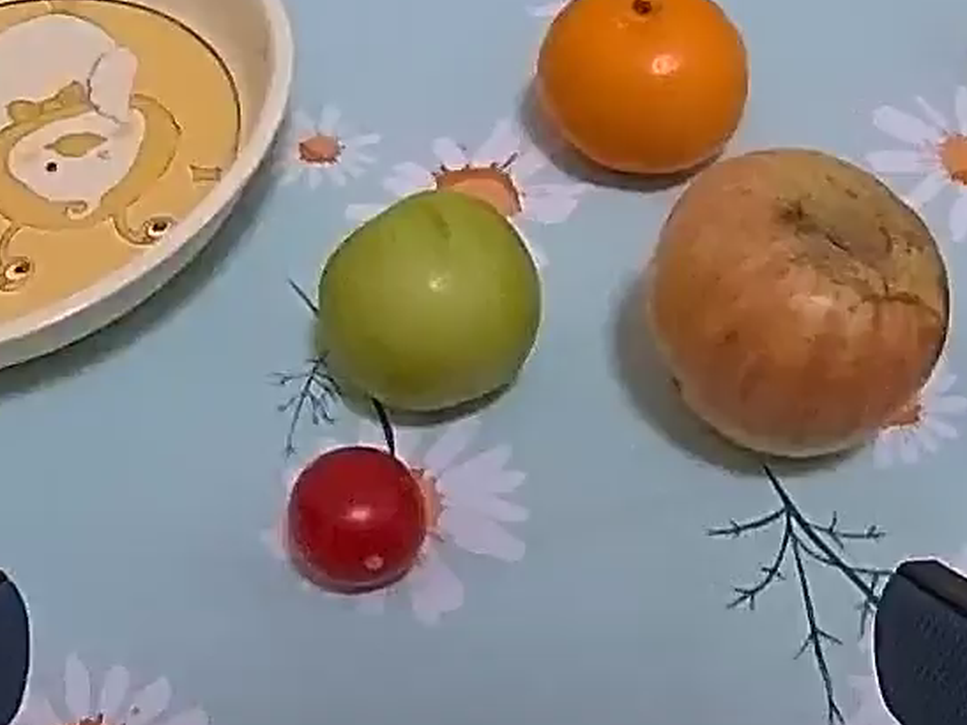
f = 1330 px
Could a parallel gripper set to 7 cm close around the large apple at (425, 287)?
Yes
i need the depth for the large apple at (425, 287)
In centimetres, please. Tell me briefly.
Depth: 30 cm.
